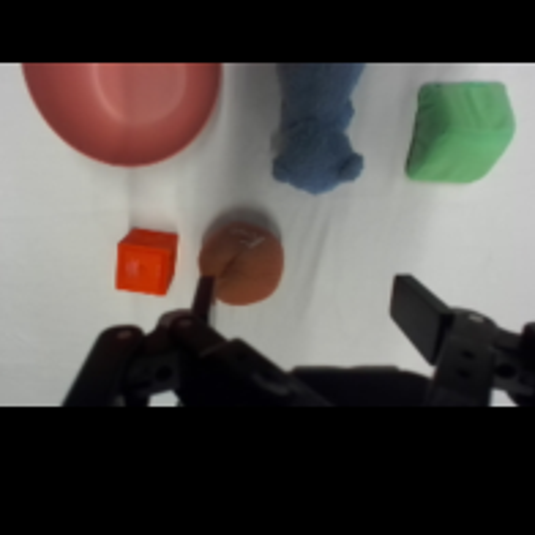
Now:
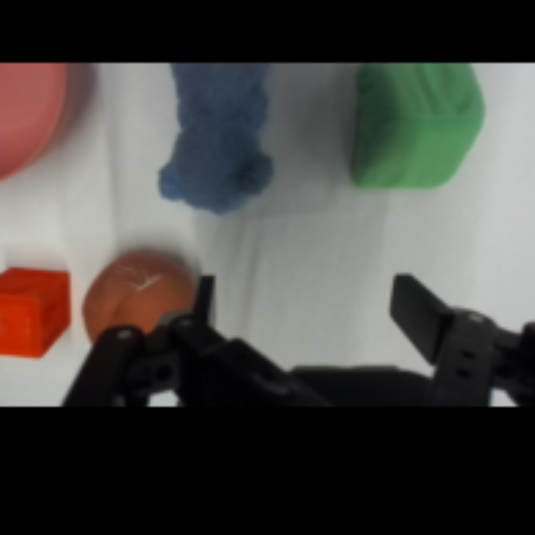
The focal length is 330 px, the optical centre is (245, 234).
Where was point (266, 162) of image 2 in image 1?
[359, 159]
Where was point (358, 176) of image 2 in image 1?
[413, 171]
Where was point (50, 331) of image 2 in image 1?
[169, 277]
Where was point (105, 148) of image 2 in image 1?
[220, 140]
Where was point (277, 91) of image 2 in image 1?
[356, 103]
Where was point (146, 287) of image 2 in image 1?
[255, 246]
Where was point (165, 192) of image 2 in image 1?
[277, 175]
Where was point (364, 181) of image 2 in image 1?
[417, 176]
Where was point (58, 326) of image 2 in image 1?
[171, 274]
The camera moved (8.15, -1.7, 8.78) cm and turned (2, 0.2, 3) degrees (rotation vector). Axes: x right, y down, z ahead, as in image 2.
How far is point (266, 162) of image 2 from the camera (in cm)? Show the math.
In image 1: (359, 159)
Lens distortion: small
With the camera's turn undone = (359, 159) rotated by (-2, -0.2, -3) degrees = (353, 165)
Parallax in x = 353 - 266 = 87 px
Pixels from centre = 353 - 245 = 108 px
Depth = (focal length * move right - pixels from centre * move ahead) / parallax = (330 * 8.15 - 108 * 8.78) / 87 = (2689.5 - 948.24) / 87 = 1741.26 / 87 = 20.0 cm
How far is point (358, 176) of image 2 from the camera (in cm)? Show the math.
In image 1: (413, 171)
Lens distortion: small
With the camera's turn undone = (413, 171) rotated by (-2, -0.2, -3) degrees = (407, 174)
Parallax in x = 407 - 358 = 49 px
Pixels from centre = 407 - 245 = 162 px
Depth = (focal length * move right - pixels from centre * move ahead) / parallax = (330 * 8.15 - 162 * 8.78) / 49 = (2689.5 - 1422.36) / 49 = 1267.14 / 49 = 25.9 cm
